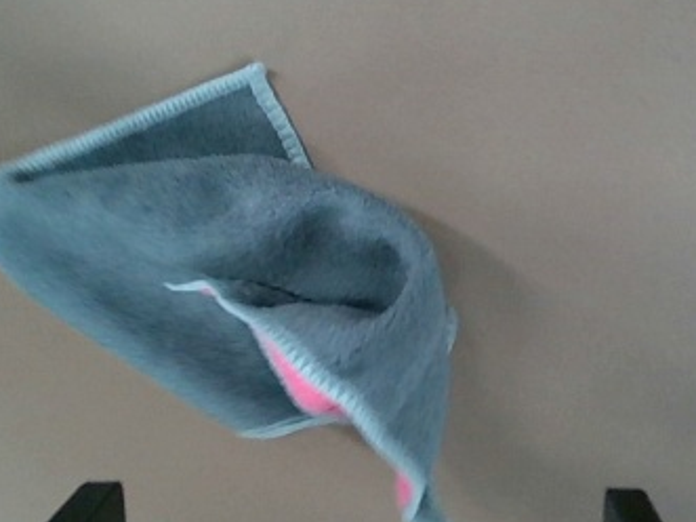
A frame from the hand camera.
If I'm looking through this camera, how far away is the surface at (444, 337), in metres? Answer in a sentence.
Looking through the camera, the surface at (444, 337) is about 0.267 m away.
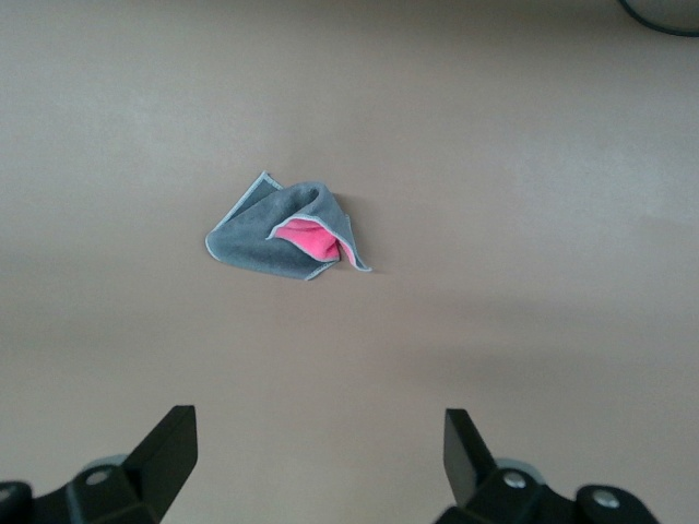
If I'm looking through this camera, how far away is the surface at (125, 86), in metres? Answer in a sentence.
Looking through the camera, the surface at (125, 86) is about 0.523 m away.
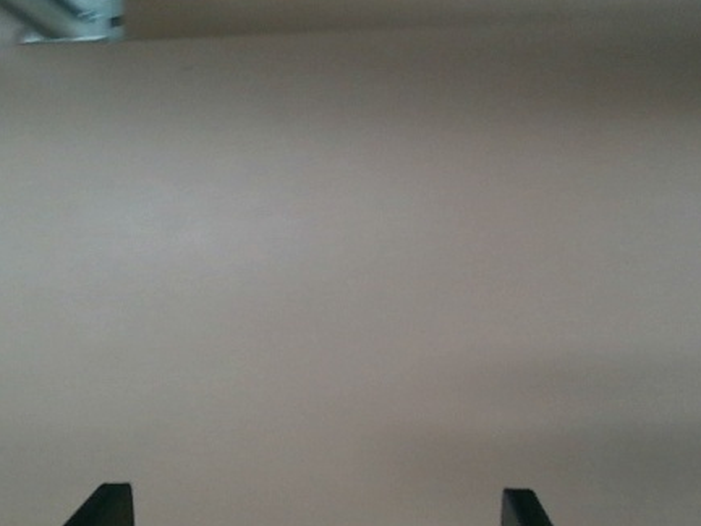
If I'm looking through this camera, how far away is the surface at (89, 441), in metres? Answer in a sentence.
Looking through the camera, the surface at (89, 441) is about 0.534 m away.
